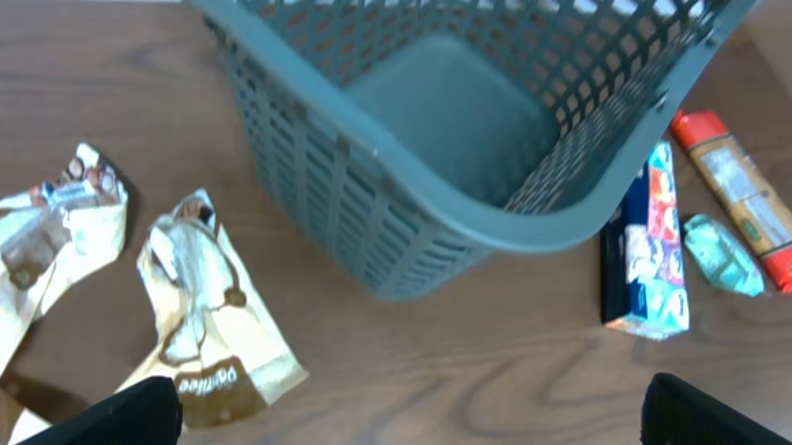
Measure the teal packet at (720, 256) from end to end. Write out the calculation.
True span ≈ 11.7 cm
Edge pixels: (693, 217), (749, 296)
Span in pixels = √((749 - 693)² + (296 - 217)²) = 97 px
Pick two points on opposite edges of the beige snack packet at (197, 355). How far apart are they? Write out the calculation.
True span ≈ 17.2 cm
Edge pixels: (141, 253), (234, 421)
Span in pixels = √((234 - 141)² + (421 - 253)²) = 192 px
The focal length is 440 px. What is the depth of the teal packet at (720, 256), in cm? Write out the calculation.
Depth = focal length · true span / span in pixels = 440 · 11.7 / 97 = 53.1 cm
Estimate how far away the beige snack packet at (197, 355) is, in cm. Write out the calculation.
Depth = focal length · true span / span in pixels = 440 · 17.2 / 192 = 39.4 cm
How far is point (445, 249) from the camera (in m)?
0.27
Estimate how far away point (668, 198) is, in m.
0.55
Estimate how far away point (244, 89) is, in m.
0.30
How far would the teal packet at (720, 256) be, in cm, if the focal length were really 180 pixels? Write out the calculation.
Depth = focal length · true span / span in pixels = 180 · 11.7 / 97 = 21.7 cm
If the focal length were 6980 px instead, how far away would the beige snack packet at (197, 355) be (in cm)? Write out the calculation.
Depth = focal length · true span / span in pixels = 6980 · 17.2 / 192 = 625.3 cm
